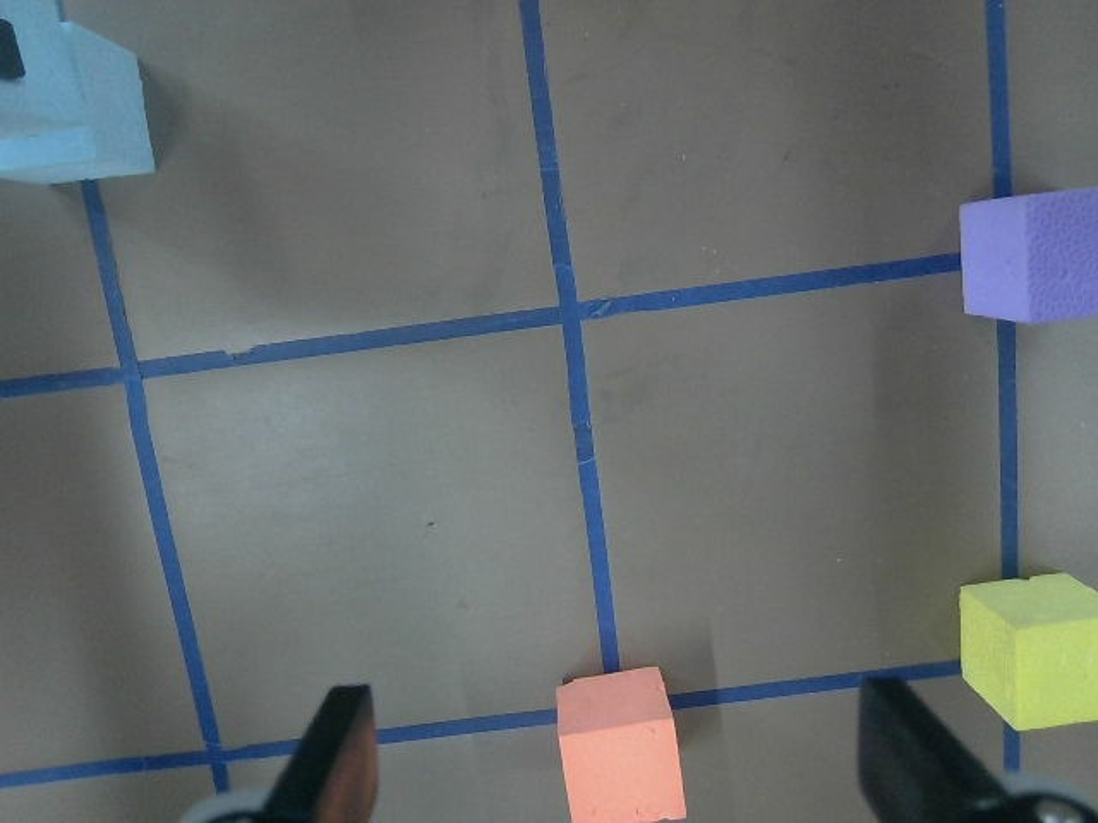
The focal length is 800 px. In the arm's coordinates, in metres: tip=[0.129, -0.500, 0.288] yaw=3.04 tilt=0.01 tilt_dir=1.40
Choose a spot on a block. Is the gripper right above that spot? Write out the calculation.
Block: pixel (615, 720)
Spot straight below the gripper: (575, 452)
Gap right in the picture: about 0.016 m
Gap up in the picture: about -0.138 m
Picture right, in the arm's axes = (cos(yaw), sin(yaw)) = (cos(3.04), sin(3.04)) = (-0.995, 0.101)
Picture up, in the arm's axes = (-sin(yaw), cos(yaw)) = (-0.101, -0.995)
Move = gap right * picture right + gap up * picture up = 0.016 * (-0.995, 0.101) + (-0.138) * (-0.101, -0.995) = (-0.002, 0.139) m
Target = tip + move = (0.129, -0.500) + (-0.002, 0.139) = (0.127, -0.361) m
Distance to move = sqrt((-0.002)^2 + 0.139^2) = 0.139 m
Lined up (within 0.02 m)? 0.139 >= 0.02, so no
